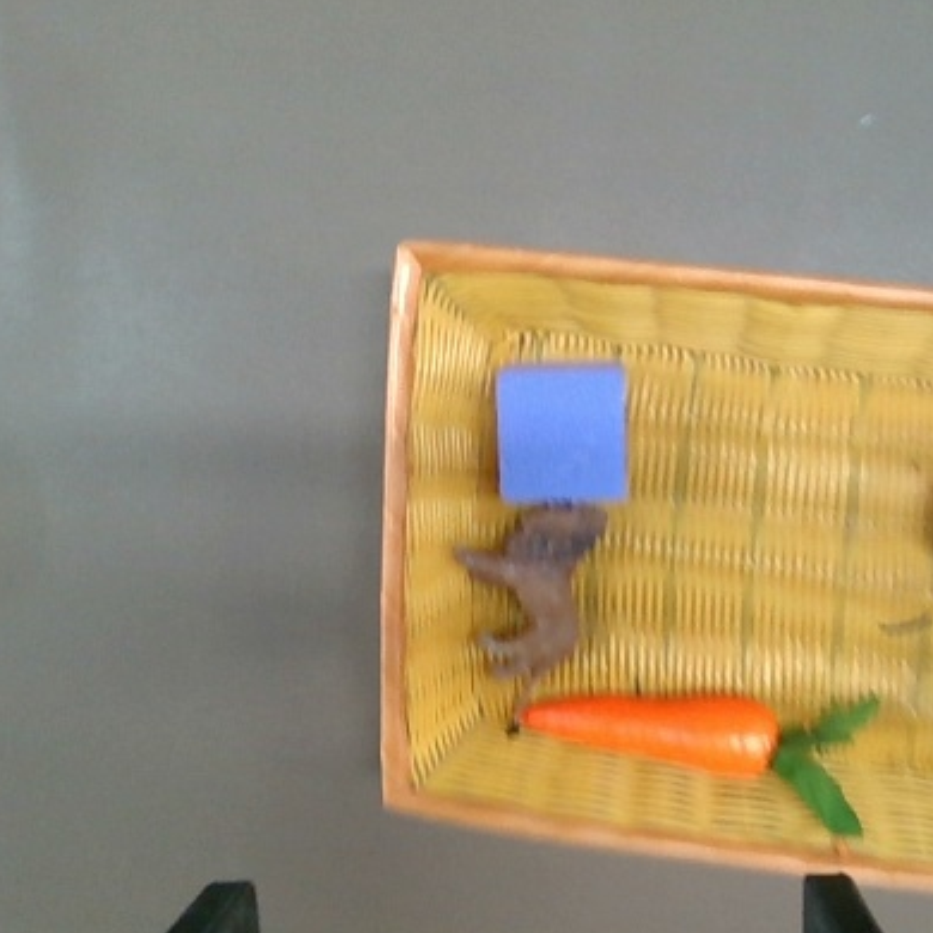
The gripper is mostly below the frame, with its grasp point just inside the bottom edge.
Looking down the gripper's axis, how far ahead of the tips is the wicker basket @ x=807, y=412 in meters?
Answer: about 0.330 metres
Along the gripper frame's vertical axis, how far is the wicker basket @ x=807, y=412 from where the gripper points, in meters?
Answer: 0.096 metres up
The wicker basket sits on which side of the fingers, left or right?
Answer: right
